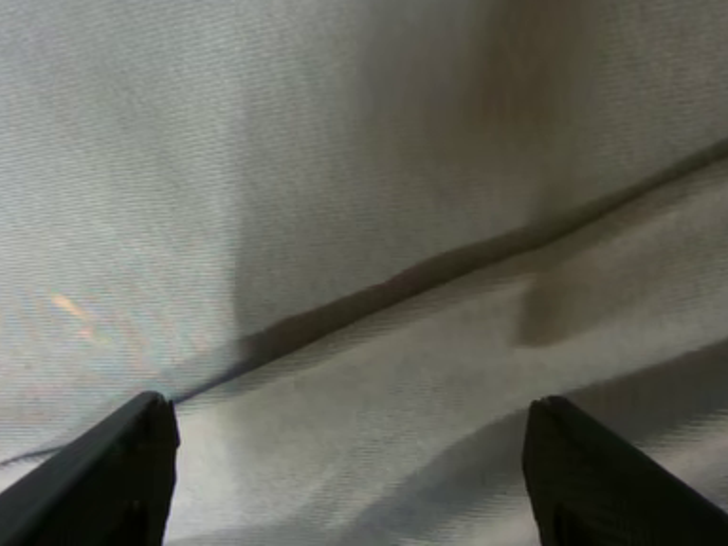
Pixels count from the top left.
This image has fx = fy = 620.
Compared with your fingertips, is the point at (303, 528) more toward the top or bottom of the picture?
Bottom

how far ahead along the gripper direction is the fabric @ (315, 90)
0.030 m

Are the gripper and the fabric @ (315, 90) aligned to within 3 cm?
No

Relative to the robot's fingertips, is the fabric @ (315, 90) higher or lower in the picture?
Higher

